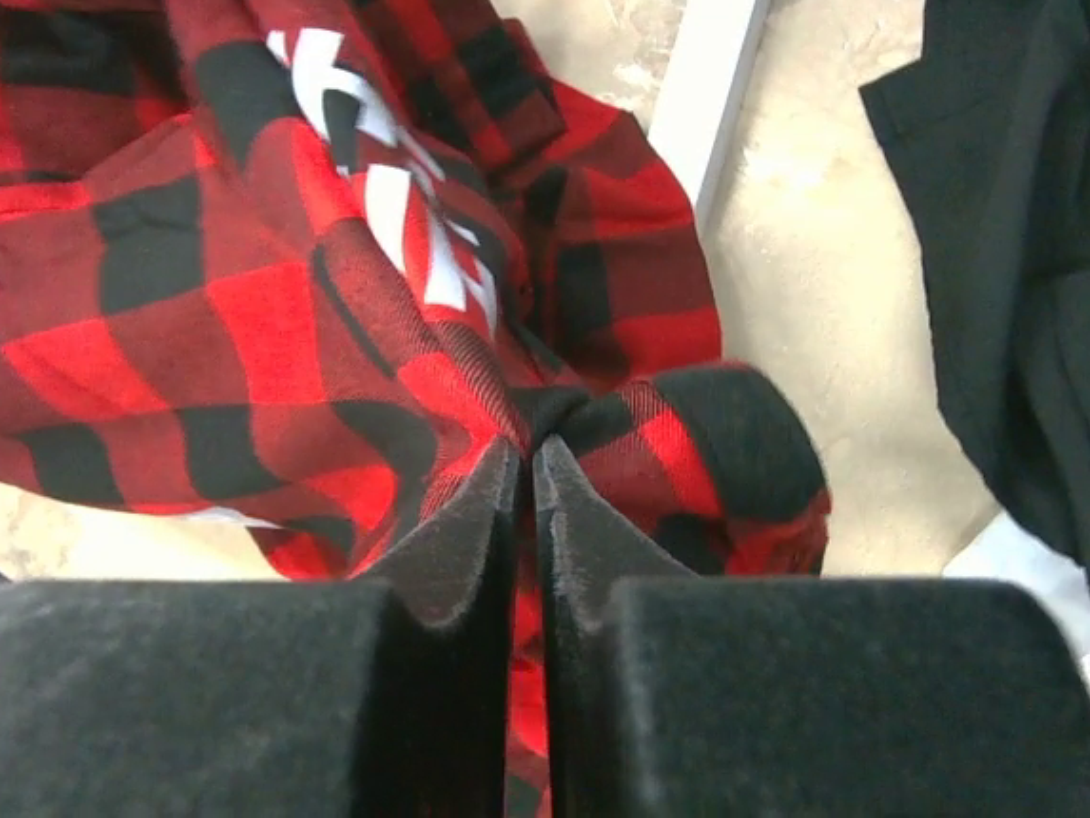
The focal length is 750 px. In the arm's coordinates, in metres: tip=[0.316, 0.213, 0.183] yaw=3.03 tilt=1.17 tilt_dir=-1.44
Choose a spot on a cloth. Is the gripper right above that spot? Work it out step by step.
Cloth: pixel (1011, 352)
Spot straight below the gripper: (739, 490)
Offset right in the image ≈ 0.093 m
Offset up in the image ≈ 0.034 m
Image right, in the arm's axes = (cos(yaw), sin(yaw)) = (cos(3.03), sin(3.03)) = (-0.994, 0.111)
Image up, in the arm's axes = (-sin(yaw), cos(yaw)) = (-0.111, -0.994)
Move = offset right × image right + offset up × image up = 0.093 × (-0.994, 0.111) + 0.034 × (-0.111, -0.994) = (-0.096, -0.023) m
Target = tip + move = (0.316, 0.213) + (-0.096, -0.023) = (0.220, 0.190) m
Distance to move = √((-0.096)² + (-0.023)²) = 0.099 m
Lined up (within 0.02 m)? 0.099 ≥ 0.02, so no
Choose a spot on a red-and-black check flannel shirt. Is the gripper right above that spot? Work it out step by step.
Red-and-black check flannel shirt: pixel (272, 238)
Spot straight below the gripper: (739, 490)
Offset right in the image ≈ -0.071 m
Offset up in the image ≈ 0.057 m
Image right, in the arm's axes = (cos(yaw), sin(yaw)) = (cos(3.03), sin(3.03)) = (-0.994, 0.111)
Image up, in the arm's axes = (-sin(yaw), cos(yaw)) = (-0.111, -0.994)
Move = offset right × image right + offset up × image up = -0.071 × (-0.994, 0.111) + 0.057 × (-0.111, -0.994) = (0.064, -0.065) m
Target = tip + move = (0.316, 0.213) + (0.064, -0.065) = (0.380, 0.148) m
Distance to move = √(0.064² + (-0.065)²) = 0.091 m
Lined up (within 0.02 m)? 0.091 ≥ 0.02, so no
